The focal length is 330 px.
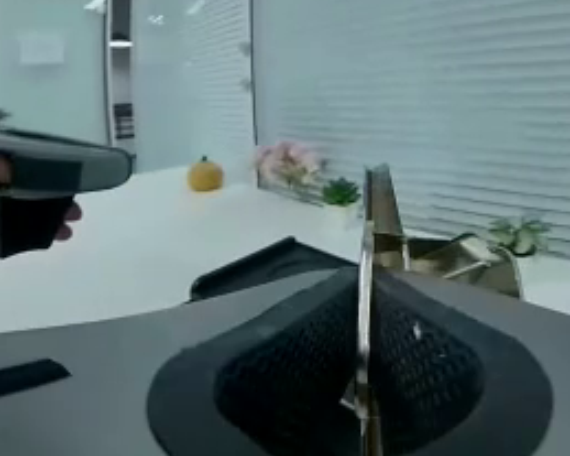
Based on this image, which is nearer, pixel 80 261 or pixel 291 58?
pixel 80 261

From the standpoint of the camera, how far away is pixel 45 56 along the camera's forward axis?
1.837 meters

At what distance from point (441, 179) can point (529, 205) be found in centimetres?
14.9

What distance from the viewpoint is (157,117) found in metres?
1.451

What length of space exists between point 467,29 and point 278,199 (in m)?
0.562

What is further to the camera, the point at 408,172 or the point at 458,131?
the point at 408,172

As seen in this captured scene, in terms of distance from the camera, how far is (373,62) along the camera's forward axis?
535mm

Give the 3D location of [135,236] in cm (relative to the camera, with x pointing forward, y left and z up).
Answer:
(64.1, 27.9, -2.7)

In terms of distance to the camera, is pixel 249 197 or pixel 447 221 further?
pixel 249 197

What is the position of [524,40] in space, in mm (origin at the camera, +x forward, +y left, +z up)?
(330, -330, 236)

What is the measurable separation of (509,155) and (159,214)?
0.691 m

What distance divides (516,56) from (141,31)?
1.685 meters

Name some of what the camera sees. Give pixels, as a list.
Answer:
- strip (375, 201)

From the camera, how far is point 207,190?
903 mm

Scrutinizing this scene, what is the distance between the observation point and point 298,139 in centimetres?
75.3

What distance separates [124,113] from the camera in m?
2.371

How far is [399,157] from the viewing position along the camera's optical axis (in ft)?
1.847

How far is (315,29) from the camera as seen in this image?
61.1 centimetres
